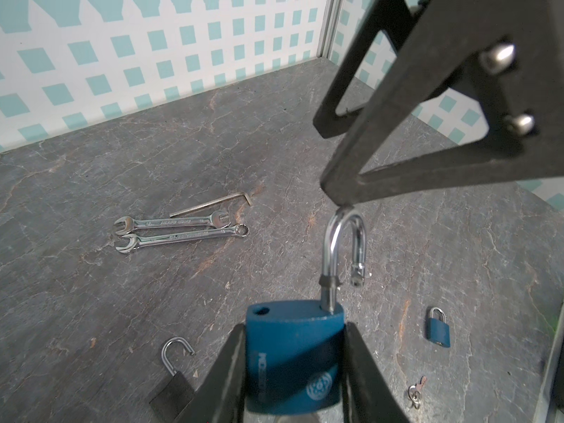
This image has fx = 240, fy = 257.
Input: Distance of the blue-painted metal padlock at (293, 359) from the lens in cm? Digits only.
Output: 8.6
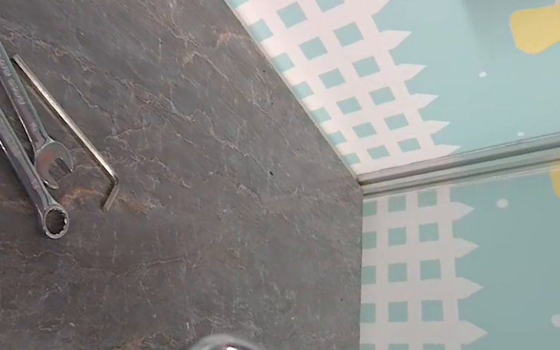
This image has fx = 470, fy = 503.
Input: Distance of the point at (89, 270) from the lens in cm? Digits only.
Output: 31.5
